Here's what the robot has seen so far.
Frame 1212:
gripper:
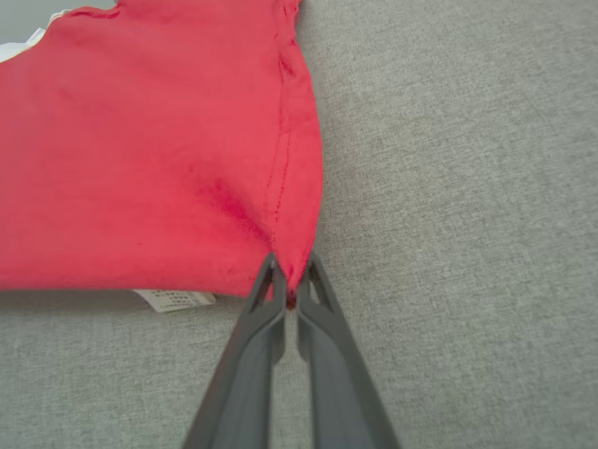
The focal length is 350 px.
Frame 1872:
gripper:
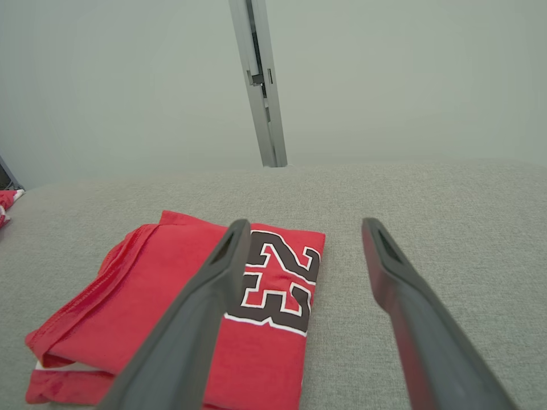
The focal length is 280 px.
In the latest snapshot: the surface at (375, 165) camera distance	469 mm.
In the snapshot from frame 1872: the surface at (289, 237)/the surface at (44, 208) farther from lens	The surface at (44, 208).
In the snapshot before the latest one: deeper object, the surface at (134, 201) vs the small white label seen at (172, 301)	The surface at (134, 201).
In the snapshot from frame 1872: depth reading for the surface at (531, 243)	262 mm.
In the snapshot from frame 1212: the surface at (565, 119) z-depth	143 mm.
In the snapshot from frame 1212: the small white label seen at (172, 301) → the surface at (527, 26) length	214 mm.
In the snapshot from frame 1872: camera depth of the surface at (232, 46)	690 mm.
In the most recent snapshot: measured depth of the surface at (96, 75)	807 mm.
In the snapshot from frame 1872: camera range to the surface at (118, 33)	732 mm.
